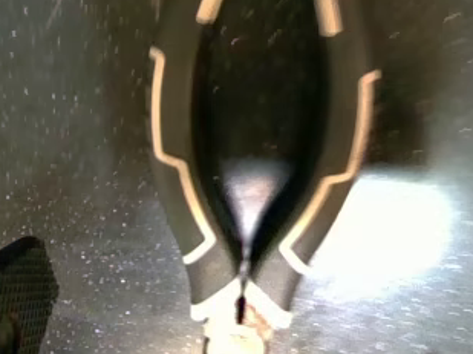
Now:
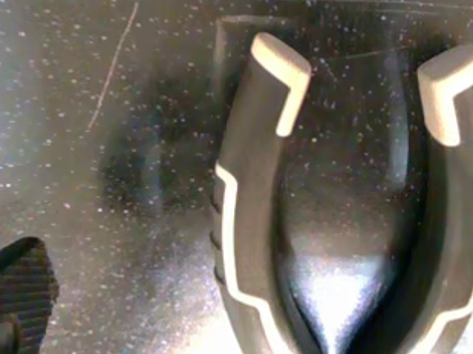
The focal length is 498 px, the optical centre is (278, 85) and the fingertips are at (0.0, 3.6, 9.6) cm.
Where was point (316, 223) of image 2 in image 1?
[236, 119]
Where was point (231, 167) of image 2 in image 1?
[161, 48]
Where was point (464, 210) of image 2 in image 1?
[341, 88]
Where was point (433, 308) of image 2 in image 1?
[319, 174]
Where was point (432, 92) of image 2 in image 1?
out of view
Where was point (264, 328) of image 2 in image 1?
[182, 187]
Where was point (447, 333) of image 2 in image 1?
[331, 194]
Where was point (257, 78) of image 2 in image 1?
out of view
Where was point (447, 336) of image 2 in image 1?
[331, 197]
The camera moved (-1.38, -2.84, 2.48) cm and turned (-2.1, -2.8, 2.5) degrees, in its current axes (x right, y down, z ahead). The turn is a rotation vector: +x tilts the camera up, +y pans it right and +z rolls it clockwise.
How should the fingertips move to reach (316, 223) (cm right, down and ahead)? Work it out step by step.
Match in image 1: (236, 119)
Lens distortion: small
Without the rotation = (236, 119) rotated by (2.1, 2.8, -2.5) degrees = (262, 102)
Parallax in y = 102 − 223 = -121 px
Pixels from centre = 102 − 85 = 17 px
Depth = (focal length × move down − pixels from centre × move ahead) / parallax = (498 × (-2.84) − 17 × 2.48) / (-121) = (-1414.32 − 42.16) / (-121) = -1456.48 / (-121) = 12.0 cm
Right of the camera = (x − centre x) × depth / focal length = (316 − 278) × 12.0 / 498 = 0.9 cm
Down from the camera = (y − centre y) × depth / focal length = (223 − 85) × 12.0 / 498 = 3.3 cm
Offset = (right, down, depth) − fingertips = (0.9, 3.3, 12.0) − (0.0, 3.6, 9.6) = (0.9, -0.3, 2.4) cm
Would closing now pinch that exact spot? no
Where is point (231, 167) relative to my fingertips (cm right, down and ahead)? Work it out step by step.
Match in image 1: (161, 48)
Lens distortion: small
Without the rotation = (161, 48) rotated by (2.1, 2.8, -2.5) degrees = (184, 35)
Parallax in y = 35 − 167 = -132 px
Pixels from centre = 35 − 85 = -50 px
Depth = (focal length × move down − pixels from centre × move ahead) / parallax = (498 × (-2.84) − (-50) × 2.48) / (-132) = (-1414.32 − (-124)) / (-132) = -1290.32 / (-132) = 9.8 cm
Right of the camera = (x − centre x) × depth / focal length = (231 − 278) × 9.8 / 498 = -0.9 cm
Down from the camera = (y − centre y) × depth / focal length = (167 − 85) × 9.8 / 498 = 1.6 cm
Offset = (right, down, depth) − fingertips = (-0.9, 1.6, 9.8) − (0.0, 3.6, 9.6) = (-0.9, -2.0, 0.2) cm
Would closing now pinch that exact spot? maybe
